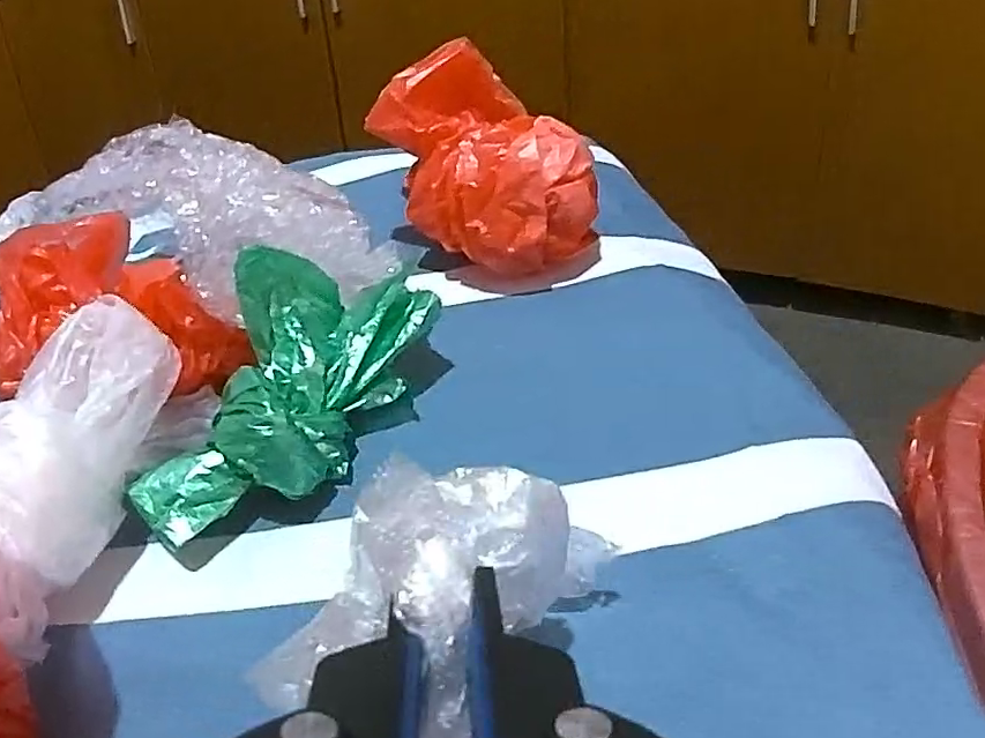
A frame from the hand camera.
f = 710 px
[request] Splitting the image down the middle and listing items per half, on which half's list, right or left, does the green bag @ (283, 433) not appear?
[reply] Right
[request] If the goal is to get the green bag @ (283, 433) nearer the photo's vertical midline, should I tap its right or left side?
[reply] Left
